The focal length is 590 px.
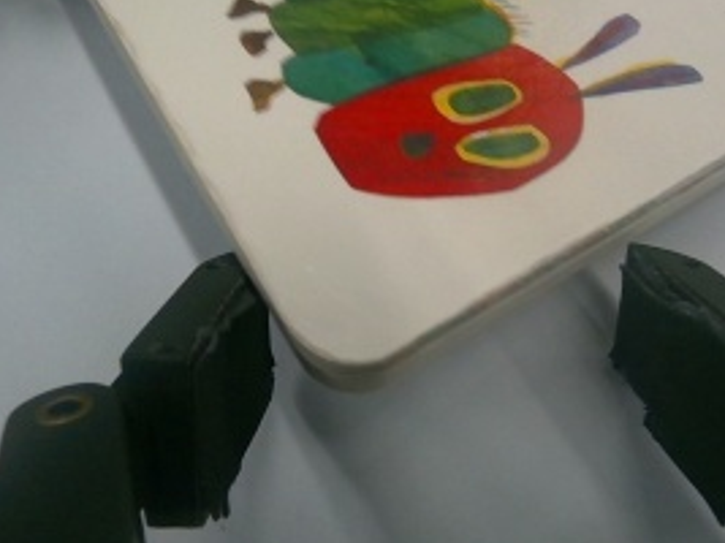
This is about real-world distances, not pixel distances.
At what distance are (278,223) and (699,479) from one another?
66 millimetres

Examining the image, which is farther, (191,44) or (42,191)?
(42,191)

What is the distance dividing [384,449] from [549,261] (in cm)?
4.5

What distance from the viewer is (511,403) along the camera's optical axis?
10.5 centimetres

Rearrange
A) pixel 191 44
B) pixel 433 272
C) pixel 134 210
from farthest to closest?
pixel 134 210
pixel 191 44
pixel 433 272

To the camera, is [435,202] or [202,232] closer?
[435,202]

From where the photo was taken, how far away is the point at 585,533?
9.5 centimetres

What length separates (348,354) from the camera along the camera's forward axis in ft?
0.267

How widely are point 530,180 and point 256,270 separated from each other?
0.045m

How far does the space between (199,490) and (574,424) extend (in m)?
0.064

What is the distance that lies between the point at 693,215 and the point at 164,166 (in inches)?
4.45

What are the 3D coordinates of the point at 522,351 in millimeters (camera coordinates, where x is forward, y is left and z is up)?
(108, -30, -15)

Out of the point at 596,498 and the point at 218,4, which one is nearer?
the point at 596,498

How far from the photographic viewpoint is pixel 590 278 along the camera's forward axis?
95mm

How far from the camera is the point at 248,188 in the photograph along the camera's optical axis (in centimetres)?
9.4

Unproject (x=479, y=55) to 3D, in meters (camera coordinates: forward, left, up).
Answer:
(0.105, -0.021, 0.039)

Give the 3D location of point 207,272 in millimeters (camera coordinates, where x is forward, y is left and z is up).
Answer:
(90, 23, 0)

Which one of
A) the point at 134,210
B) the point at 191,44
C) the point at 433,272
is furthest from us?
the point at 134,210

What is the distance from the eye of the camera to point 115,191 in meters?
0.141

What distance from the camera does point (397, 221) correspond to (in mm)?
90

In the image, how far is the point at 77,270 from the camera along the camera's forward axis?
0.134 metres

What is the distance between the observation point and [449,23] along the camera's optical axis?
0.112m

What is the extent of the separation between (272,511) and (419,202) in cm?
6.0
